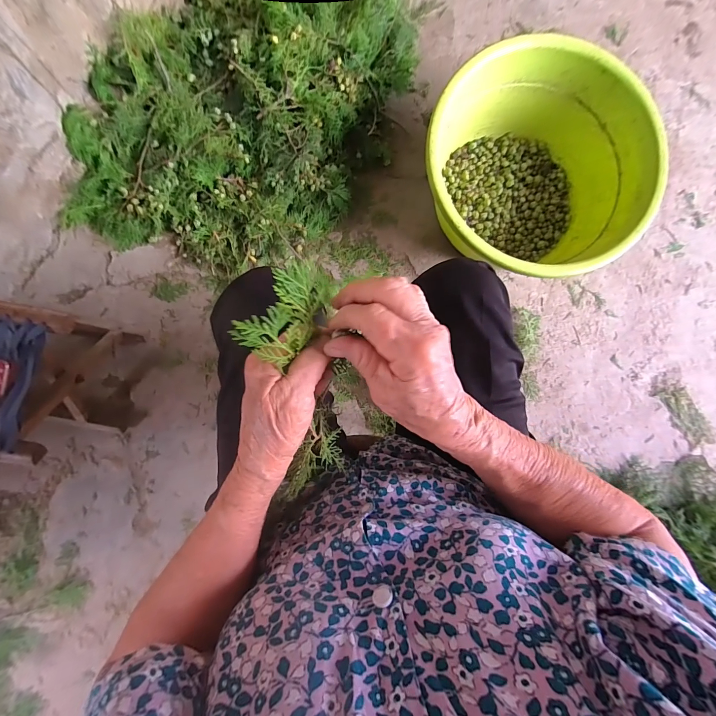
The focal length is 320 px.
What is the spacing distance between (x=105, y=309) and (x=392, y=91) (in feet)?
2.685

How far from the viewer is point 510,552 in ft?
0.716

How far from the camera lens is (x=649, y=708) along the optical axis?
0.142 meters

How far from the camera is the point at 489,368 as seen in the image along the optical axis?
0.332 m

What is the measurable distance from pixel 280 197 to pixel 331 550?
69.7 centimetres

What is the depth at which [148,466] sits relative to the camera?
71.1 centimetres

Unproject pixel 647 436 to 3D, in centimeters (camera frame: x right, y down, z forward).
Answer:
(70.9, 19.3, 77.9)

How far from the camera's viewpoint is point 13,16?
516 mm

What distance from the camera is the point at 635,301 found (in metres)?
0.786

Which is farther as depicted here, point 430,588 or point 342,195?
point 342,195

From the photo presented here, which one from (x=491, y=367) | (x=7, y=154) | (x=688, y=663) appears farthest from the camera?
(x=7, y=154)

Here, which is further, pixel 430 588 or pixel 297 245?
pixel 297 245

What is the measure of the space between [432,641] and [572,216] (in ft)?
2.920

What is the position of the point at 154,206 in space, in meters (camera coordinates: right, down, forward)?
(-0.447, -0.332, 0.699)

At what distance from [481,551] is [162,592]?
23.1cm

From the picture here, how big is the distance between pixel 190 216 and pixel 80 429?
52.5 centimetres

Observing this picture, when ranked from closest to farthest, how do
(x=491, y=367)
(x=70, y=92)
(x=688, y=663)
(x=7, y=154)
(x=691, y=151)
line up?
(x=688, y=663)
(x=491, y=367)
(x=7, y=154)
(x=70, y=92)
(x=691, y=151)

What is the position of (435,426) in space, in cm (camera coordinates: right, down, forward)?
(5.3, 4.7, 21.8)

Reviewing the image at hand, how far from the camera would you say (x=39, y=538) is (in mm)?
683

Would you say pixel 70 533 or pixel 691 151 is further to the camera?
pixel 691 151

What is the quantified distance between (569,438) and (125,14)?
4.225ft

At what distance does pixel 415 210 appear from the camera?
768 mm

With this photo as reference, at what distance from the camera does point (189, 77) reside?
69.1 centimetres
